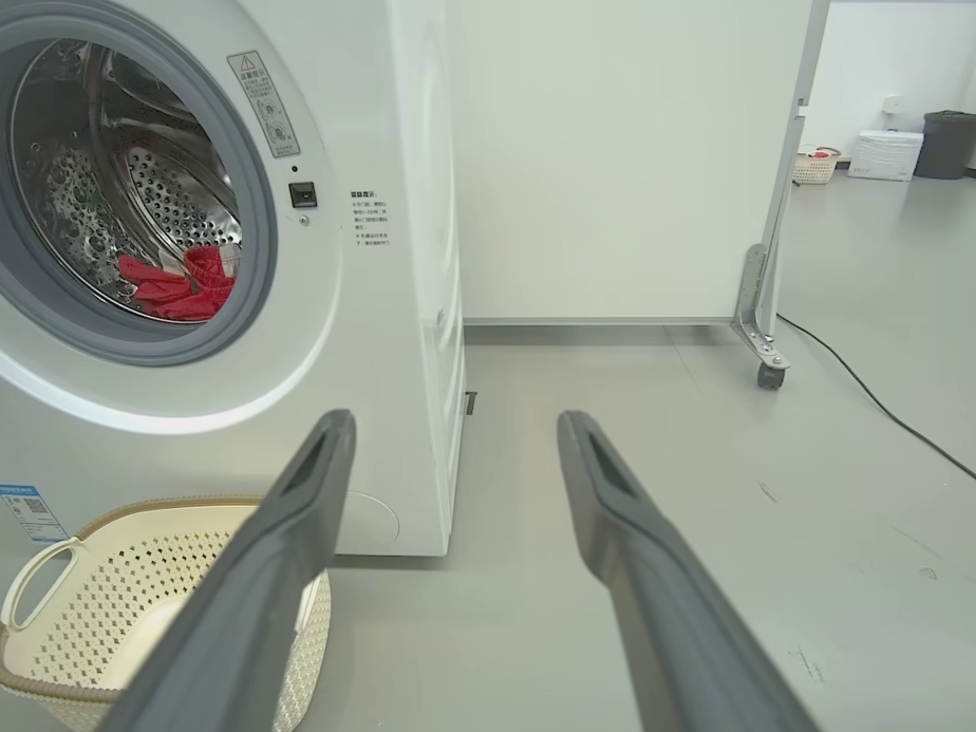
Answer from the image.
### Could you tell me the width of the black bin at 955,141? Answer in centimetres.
About 21.4 centimetres, judging by the image.

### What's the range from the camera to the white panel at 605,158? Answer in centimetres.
Depth: 92.3 centimetres.

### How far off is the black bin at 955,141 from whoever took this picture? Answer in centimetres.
Its depth is about 216.4 centimetres.

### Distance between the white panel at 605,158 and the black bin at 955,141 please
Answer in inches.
Just about 97.2 inches.

